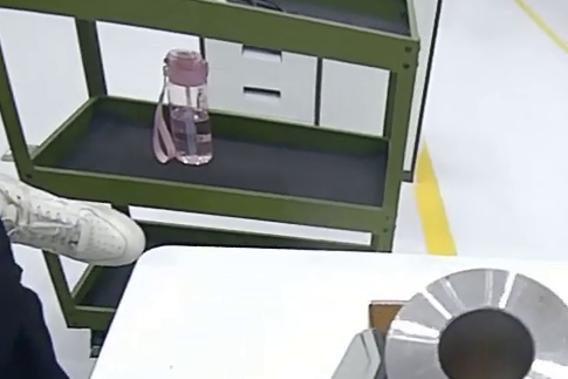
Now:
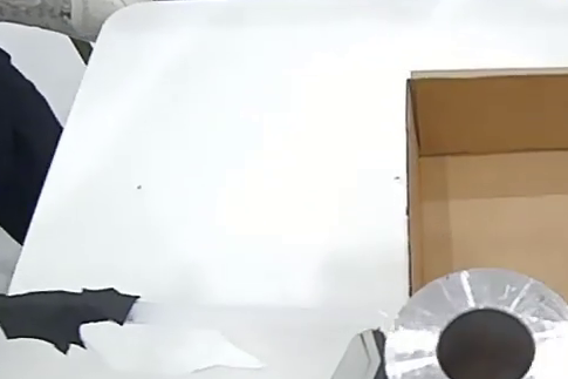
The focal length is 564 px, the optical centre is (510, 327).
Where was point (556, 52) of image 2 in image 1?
hidden
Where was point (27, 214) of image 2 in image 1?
out of view
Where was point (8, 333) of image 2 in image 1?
out of view
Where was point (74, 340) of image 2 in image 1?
out of view
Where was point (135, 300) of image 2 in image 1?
out of view
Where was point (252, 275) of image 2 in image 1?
out of view
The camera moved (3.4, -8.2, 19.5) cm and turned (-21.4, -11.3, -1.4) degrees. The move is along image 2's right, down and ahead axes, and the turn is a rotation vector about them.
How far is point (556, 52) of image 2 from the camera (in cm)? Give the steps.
In image 1: hidden, so can't triangulate
Depth ≈ 44.9 cm
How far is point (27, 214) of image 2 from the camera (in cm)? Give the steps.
In image 1: out of view, so can't triangulate
Depth ≈ 63.9 cm
